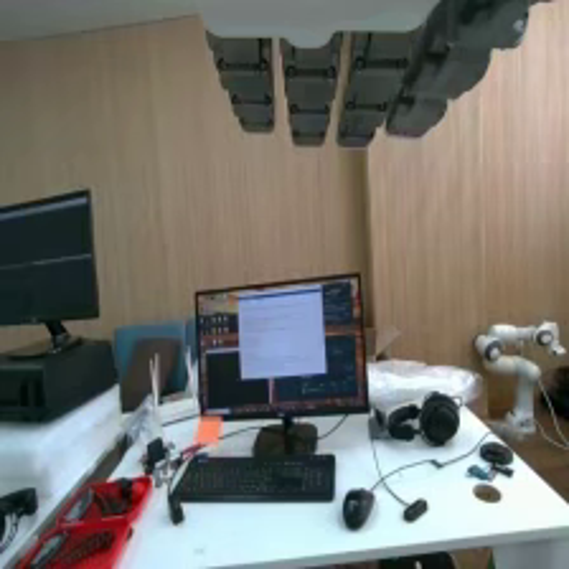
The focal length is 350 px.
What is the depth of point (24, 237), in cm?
122.2
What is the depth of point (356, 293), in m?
1.070
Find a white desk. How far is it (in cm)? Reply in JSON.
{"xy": [255, 527], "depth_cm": 81.9}
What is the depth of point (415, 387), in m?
1.133
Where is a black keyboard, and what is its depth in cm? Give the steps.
Position in the image: (255, 478)
Edge pixels: (176, 480), (333, 477)
Span in pixels = sqrt((333 - 176)**2 + (480 - 477)**2) = 157 px
True span ~ 44.7 cm
Distance from the camera = focal length * true span / span in pixels = 350 * 44.7 / 157 = 99.6 cm
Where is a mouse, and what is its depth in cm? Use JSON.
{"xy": [356, 509], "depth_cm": 78.9}
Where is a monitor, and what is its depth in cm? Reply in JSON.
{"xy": [283, 344], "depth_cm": 110.2}
